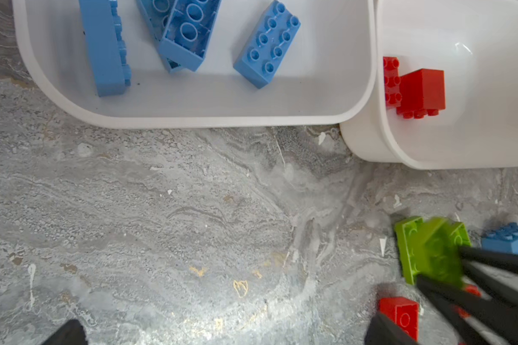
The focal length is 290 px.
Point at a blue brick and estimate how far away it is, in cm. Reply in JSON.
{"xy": [98, 0], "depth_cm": 18.8}
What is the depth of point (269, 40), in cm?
24.3
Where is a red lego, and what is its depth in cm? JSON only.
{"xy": [422, 84], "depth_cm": 28.6}
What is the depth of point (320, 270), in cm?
27.8
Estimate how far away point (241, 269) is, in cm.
25.1
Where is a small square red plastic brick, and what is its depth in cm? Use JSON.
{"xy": [399, 307], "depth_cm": 28.6}
